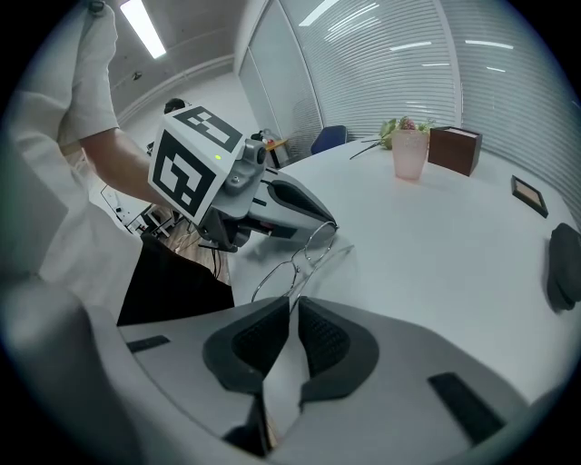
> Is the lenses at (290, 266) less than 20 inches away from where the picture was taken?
Yes.
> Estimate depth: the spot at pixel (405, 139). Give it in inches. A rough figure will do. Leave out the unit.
8
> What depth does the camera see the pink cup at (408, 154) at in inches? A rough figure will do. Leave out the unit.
8
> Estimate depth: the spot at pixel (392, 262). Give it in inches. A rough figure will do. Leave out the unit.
6
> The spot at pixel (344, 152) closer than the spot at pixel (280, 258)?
No.
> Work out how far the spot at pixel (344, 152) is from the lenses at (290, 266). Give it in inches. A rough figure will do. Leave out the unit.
21
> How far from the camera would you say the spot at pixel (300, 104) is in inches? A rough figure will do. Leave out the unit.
47
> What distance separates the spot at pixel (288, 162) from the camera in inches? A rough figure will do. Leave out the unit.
89
